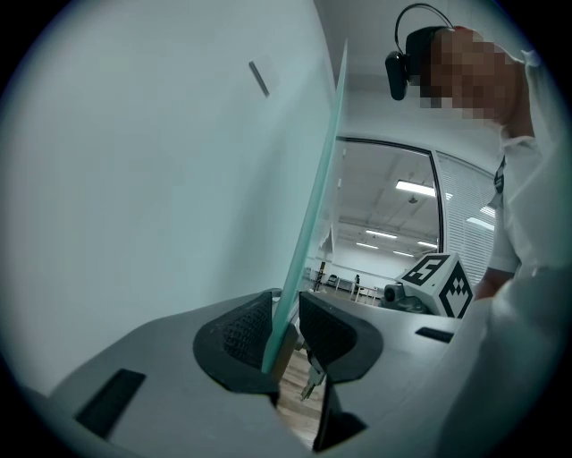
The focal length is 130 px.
How far into the scene is the spot at 396,134, counting from the camera? (Unit: centimetres)
92.2 centimetres.
